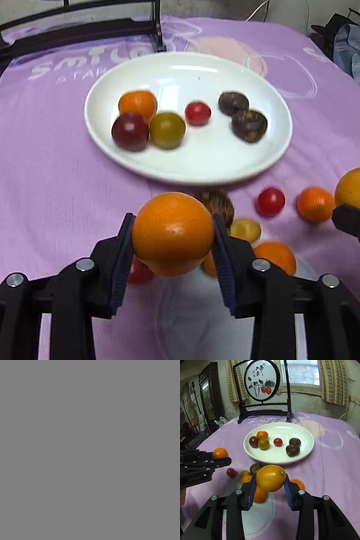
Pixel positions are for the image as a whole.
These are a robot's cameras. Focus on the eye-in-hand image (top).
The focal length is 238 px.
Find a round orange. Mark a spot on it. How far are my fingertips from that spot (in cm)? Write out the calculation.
Where the fingertips would meet: pixel (171, 224), depth: about 13.1 cm
Round orange: pixel (172, 233), depth: about 9.1 cm
Forward = object depth - fingertip depth = 9.1 - 13.1 = -4.0 cm
Right of the fingertips: about 0.1 cm
Down from the fingertips: about -0.7 cm
Straight-line distance = sqrt(forward^2 + right^2 + down^2) = sqrt((-4.0)^2 + 0.1^2 + (-0.7)^2) = 4.1 cm
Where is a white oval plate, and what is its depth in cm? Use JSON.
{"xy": [276, 155], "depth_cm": 22.1}
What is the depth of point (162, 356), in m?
0.136
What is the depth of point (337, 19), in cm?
81.4
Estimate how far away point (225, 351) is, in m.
0.139
